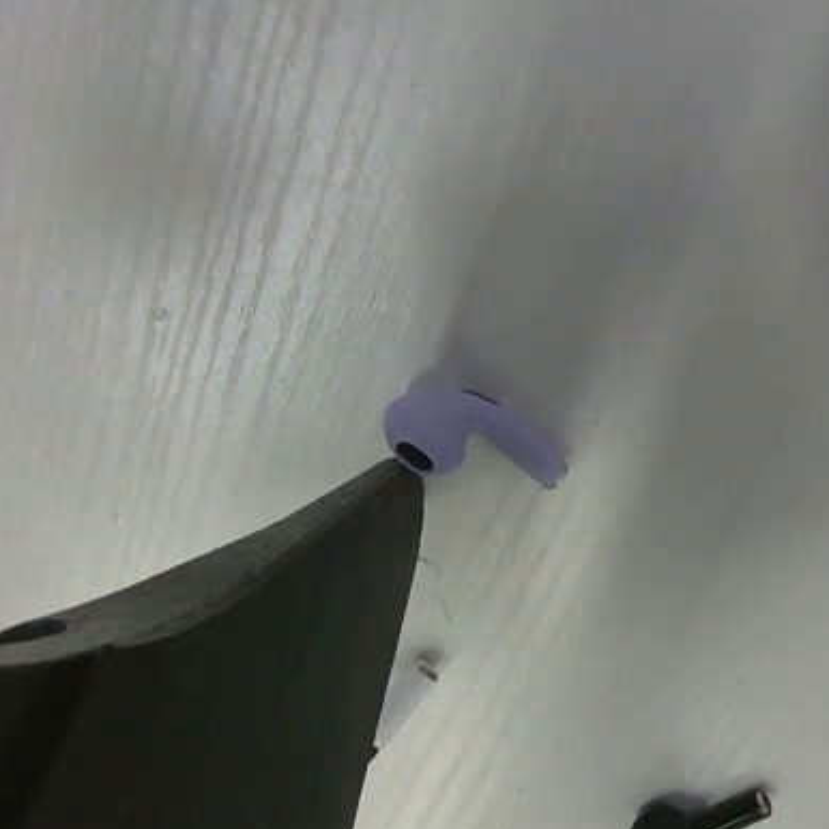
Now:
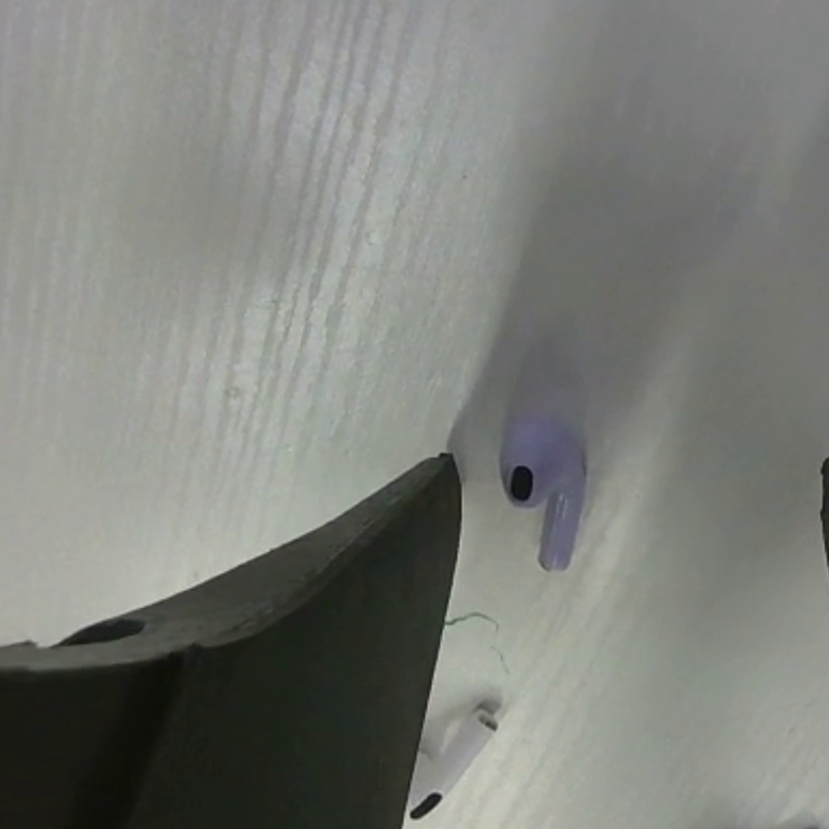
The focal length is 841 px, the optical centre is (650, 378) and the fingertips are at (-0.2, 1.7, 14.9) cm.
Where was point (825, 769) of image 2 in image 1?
[776, 722]
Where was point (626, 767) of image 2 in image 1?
[572, 722]
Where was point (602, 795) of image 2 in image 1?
[547, 752]
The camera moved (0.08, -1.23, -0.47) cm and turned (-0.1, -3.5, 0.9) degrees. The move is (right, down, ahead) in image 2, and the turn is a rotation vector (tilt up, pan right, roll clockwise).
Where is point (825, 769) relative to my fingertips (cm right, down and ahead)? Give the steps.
Same point in image 1: (776, 722)
Lens distortion: small
With the camera's turn undone = (776, 722) rotated by (0.1, 3.5, -0.9) degrees = (834, 722)
Shift in y = 722 - 769 = -47 px
Pixels from centre = 722 - 378 = 344 px
Depth = (focal length * move down - pixels from centre * move ahead) / shift = (841 * (-1.23) - 344 * (-0.47)) / (-47) = (-1034.43 - (-161.68)) / (-47) = -872.75 / (-47) = 18.6 cm
Right of the camera = (x - centre x) * depth / focal length = (825 - 650) * 18.6 / 841 = 3.9 cm
Down from the camera = (y - centre y) * depth / focal length = (769 - 378) * 18.6 / 841 = 8.6 cm
Offset = (right, down, depth) - fingertips = (3.9, 8.6, 18.6) - (-0.2, 1.7, 14.9) = (4.1, 6.9, 3.7) cm
Would the fingertips close on that exact spot? no
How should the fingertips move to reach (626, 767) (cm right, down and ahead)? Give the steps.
Same point in image 1: (572, 722)
Lens distortion: small
With the camera's turn undone = (572, 722) rotated by (0.1, 3.5, -0.9) degrees = (629, 720)
Shift in y = 720 - 767 = -47 px
Pixels from centre = 720 - 378 = 342 px
Depth = (focal length * move down - pixels from centre * move ahead) / shift = (841 * (-1.23) - 342 * (-0.47)) / (-47) = (-1034.43 - (-160.74)) / (-47) = -873.69 / (-47) = 18.6 cm
Right of the camera = (x - centre x) * depth / focal length = (626 - 650) * 18.6 / 841 = -0.5 cm
Down from the camera = (y - centre y) * depth / focal length = (767 - 378) * 18.6 / 841 = 8.6 cm
Offset = (right, down, depth) - fingertips = (-0.5, 8.6, 18.6) - (-0.2, 1.7, 14.9) = (-0.3, 6.9, 3.7) cm
Would the fingertips close on that exact spot? no
